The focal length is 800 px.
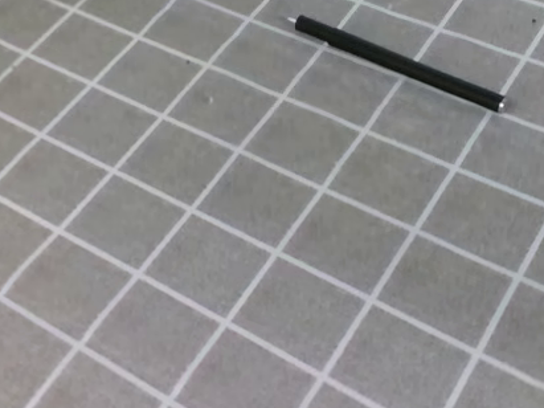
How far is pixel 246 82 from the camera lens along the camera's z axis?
431 mm

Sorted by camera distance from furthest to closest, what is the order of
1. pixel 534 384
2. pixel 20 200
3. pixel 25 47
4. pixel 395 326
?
pixel 25 47, pixel 20 200, pixel 395 326, pixel 534 384

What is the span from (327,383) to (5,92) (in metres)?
0.245

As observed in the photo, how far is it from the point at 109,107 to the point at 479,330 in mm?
225

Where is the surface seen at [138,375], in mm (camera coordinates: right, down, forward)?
(-56, 73, 345)

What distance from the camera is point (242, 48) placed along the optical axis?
0.446m

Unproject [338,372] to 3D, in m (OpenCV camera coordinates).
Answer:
(0.027, 0.070, 0.333)

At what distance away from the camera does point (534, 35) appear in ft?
1.395

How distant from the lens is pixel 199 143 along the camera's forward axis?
0.412 metres

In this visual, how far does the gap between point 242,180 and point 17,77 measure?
0.493 feet

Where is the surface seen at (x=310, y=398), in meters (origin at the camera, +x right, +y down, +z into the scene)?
(0.016, 0.079, 0.329)

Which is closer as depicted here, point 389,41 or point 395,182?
point 395,182

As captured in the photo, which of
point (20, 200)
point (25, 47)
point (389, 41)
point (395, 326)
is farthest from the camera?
point (25, 47)

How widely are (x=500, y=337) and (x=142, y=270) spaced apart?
0.532ft

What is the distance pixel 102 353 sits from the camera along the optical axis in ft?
1.159

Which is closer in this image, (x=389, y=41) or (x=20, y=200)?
(x=20, y=200)

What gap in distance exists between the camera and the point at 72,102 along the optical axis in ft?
1.435

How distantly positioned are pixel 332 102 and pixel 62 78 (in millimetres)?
151

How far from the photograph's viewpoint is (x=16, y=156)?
421 mm

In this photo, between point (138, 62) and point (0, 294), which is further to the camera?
point (138, 62)

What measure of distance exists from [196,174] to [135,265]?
0.056 metres

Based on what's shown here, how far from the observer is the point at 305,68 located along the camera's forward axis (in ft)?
1.417

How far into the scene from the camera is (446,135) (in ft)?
1.290
